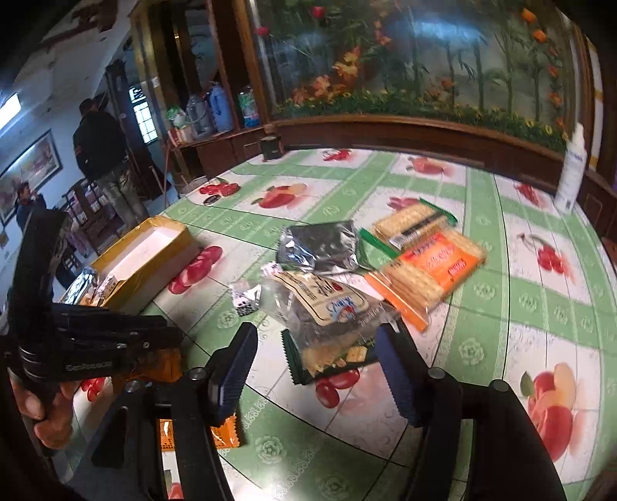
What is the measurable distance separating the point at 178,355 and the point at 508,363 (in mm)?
272

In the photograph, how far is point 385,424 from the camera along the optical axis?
0.12 metres

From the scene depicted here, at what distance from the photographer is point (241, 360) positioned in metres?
0.09

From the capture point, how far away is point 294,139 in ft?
4.05

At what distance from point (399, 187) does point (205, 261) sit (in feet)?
0.98

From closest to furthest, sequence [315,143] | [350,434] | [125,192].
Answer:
[350,434], [315,143], [125,192]

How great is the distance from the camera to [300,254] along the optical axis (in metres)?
0.22

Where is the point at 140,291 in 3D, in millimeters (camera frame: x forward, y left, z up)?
(222, 203, -30)

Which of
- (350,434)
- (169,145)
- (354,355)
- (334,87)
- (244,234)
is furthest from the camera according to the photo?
(169,145)

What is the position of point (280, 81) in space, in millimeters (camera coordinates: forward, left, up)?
(1089, 206, 1093)

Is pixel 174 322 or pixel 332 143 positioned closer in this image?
pixel 174 322

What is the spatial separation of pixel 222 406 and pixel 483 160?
119.9 cm

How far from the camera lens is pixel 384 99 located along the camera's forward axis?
918 millimetres

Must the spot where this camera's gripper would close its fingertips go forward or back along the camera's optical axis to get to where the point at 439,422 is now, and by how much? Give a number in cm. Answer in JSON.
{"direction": "back", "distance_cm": 8.0}

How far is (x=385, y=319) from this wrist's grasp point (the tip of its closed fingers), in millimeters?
58

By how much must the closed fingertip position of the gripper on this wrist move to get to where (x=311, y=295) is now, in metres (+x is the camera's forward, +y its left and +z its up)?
(0.020, 0.003, 0.017)

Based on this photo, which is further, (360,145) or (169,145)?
(169,145)

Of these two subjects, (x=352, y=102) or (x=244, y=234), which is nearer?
(x=244, y=234)

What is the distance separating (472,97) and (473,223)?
97.6cm

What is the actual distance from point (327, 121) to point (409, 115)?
16.56 inches

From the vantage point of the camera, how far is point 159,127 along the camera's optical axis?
1.61 m

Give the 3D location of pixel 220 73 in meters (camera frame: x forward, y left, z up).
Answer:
(1.084, 0.617, 1.262)

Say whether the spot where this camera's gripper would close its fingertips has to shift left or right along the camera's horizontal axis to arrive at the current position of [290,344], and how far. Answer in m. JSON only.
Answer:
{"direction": "left", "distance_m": 0.020}

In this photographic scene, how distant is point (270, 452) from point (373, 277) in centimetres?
16.1

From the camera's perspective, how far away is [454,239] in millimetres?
207

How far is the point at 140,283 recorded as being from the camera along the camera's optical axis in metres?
0.22

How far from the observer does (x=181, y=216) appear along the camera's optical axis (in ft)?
1.31
